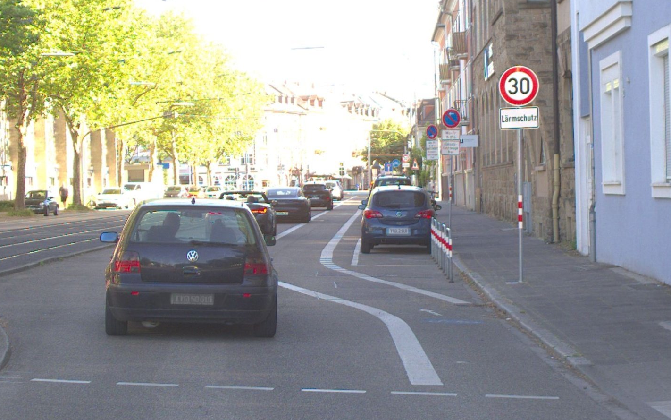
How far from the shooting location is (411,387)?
41.6 feet

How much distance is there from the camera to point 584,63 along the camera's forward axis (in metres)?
34.2

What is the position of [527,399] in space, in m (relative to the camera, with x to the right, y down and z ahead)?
(1.42, 1.40, 12.03)

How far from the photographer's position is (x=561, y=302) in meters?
20.6

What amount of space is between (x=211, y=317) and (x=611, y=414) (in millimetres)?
4831

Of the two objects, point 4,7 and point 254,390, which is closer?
point 254,390

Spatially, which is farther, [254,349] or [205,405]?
[254,349]

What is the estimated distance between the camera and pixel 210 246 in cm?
1525

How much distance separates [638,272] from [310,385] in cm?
1352

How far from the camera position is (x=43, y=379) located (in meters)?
12.7

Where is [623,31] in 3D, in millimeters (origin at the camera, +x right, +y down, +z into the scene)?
(4662, -2865, 26314)

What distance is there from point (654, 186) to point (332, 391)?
42.3 feet

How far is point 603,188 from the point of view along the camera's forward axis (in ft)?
102

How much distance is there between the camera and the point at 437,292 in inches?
936

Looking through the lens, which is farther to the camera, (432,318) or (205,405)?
(432,318)

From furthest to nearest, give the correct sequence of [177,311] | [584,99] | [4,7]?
[4,7], [584,99], [177,311]

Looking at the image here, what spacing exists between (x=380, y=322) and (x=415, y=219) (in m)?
17.2

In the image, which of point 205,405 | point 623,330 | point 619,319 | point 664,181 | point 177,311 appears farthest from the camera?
point 664,181

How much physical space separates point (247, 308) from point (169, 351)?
2.78ft

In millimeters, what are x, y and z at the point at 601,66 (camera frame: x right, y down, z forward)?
(4973, -2656, 30356)

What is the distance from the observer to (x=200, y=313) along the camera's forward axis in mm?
15048

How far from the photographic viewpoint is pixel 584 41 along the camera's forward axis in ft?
112

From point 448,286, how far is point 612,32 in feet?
17.6
